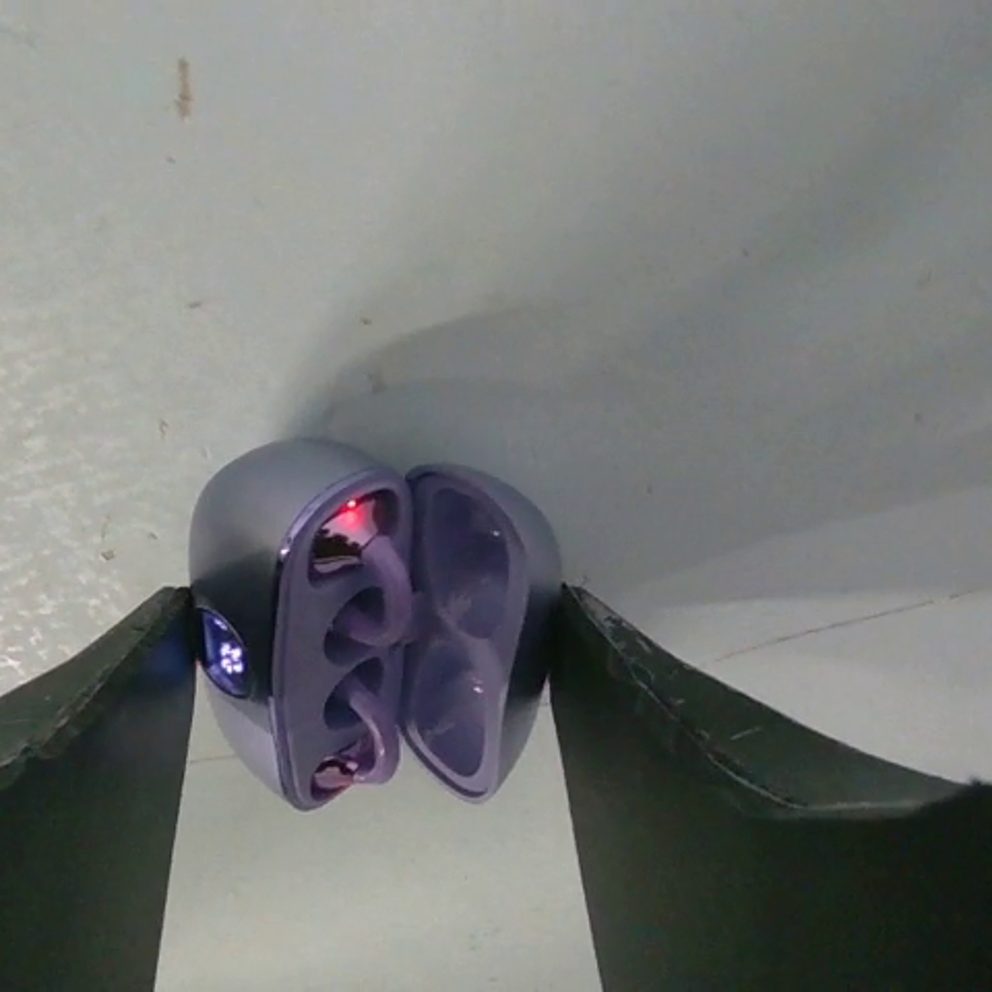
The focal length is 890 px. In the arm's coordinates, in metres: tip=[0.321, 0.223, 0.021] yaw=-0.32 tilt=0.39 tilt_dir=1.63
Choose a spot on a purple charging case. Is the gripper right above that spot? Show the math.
Purple charging case: at (375, 573)
Spot straight below the gripper: (376, 601)
Offset right in the image: about 0.002 m
Offset up in the image: about 0.016 m
Image right, in the arm's axes = (cos(yaw), sin(yaw)) = (cos(-0.32), sin(-0.32)) = (0.949, -0.315)
Image up, in the arm's axes = (-sin(yaw), cos(yaw)) = (0.315, 0.949)
Move = offset right * image right + offset up * image up = 0.002 * (0.949, -0.315) + 0.016 * (0.315, 0.949) = (0.007, 0.015) m
Target = tip + move = (0.321, 0.223) + (0.007, 0.015) = (0.328, 0.238) m
Length of the move = sqrt(0.007^2 + 0.015^2) = 0.017 m
Lined up (within 0.02 m)? 0.017 < 0.02, so yes
